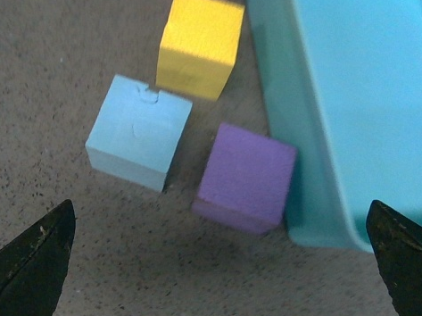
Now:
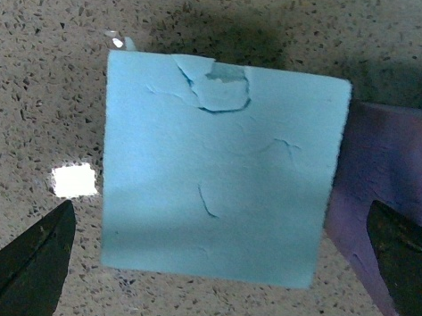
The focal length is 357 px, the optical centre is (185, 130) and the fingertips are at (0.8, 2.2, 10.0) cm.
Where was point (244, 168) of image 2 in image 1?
[151, 122]
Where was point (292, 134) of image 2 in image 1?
[170, 114]
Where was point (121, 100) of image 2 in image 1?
[114, 90]
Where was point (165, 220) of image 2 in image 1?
[117, 133]
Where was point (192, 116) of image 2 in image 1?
[136, 101]
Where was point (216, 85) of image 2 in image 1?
[148, 93]
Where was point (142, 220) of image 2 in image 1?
[108, 131]
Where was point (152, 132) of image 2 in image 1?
[121, 103]
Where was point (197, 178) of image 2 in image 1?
[133, 121]
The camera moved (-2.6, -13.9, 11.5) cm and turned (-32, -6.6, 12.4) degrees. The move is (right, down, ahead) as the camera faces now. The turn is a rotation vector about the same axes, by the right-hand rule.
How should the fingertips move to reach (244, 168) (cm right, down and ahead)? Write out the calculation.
In image 1: (151, 122)
Lens distortion: small
Without the rotation = (151, 122) rotated by (32, 6.6, -12.4) degrees = (165, -97)
Disparity in y = -97 - 168 = -265 px
Pixels from centre = -97 - 130 = -227 px
Depth = (focal length * move down - pixels from centre * move ahead) / disparity = (357 * (-13.9) - (-227) * 11.5) / (-265) = (-4962.3 - (-2610.5)) / (-265) = -2351.8 / (-265) = 8.9 cm
Right of the camera = (x - centre x) * depth / focal length = (244 - 185) * 8.9 / 357 = 1.5 cm
Down from the camera = (y - centre y) * depth / focal length = (168 - 130) * 8.9 / 357 = 0.9 cm
Offset = (right, down, depth) - fingertips = (1.5, 0.9, 8.9) - (0.8, 2.2, 10.0) = (0.7, -1.3, -1.1) cm
Between the fingers? maybe
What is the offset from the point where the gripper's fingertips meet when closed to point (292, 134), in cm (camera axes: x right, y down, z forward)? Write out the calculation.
In image 1: (170, 114)
Lens distortion: small
Without the rotation = (170, 114) rotated by (32, 6.6, -12.4) degrees = (184, -115)
Disparity in y = -115 - 134 = -249 px
Pixels from centre = -115 - 130 = -245 px
Depth = (focal length * move down - pixels from centre * move ahead) / disparity = (357 * (-13.9) - (-245) * 11.5) / (-249) = (-4962.3 - (-2817.5)) / (-249) = -2144.8 / (-249) = 8.6 cm
Right of the camera = (x - centre x) * depth / focal length = (292 - 185) * 8.6 / 357 = 2.6 cm
Down from the camera = (y - centre y) * depth / focal length = (134 - 130) * 8.6 / 357 = 0.1 cm
Offset = (right, down, depth) - fingertips = (2.6, 0.1, 8.6) - (0.8, 2.2, 10.0) = (1.8, -2.1, -1.4) cm
Between the fingers? no
